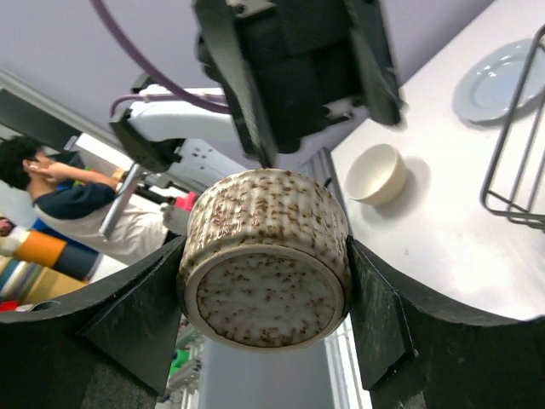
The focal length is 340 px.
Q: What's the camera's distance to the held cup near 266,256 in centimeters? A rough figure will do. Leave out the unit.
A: 11
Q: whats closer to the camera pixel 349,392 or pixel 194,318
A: pixel 194,318
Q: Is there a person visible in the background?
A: Yes, a person with dark hair is on the left side.
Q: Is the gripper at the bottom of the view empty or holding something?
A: Holding something
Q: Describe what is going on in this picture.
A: A black gripper is holding a speckled cream and brown cup or bowl with its base facing the camera. Behind it is a white tabletop with a small cream bowl, a plate and part of a wire rack, and another robot gripper hangs overhead. A person with dark hair sits in the background on the left, and the view is tilted.
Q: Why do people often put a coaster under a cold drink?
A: It keeps water that forms on the outside of the glass from marking the table.
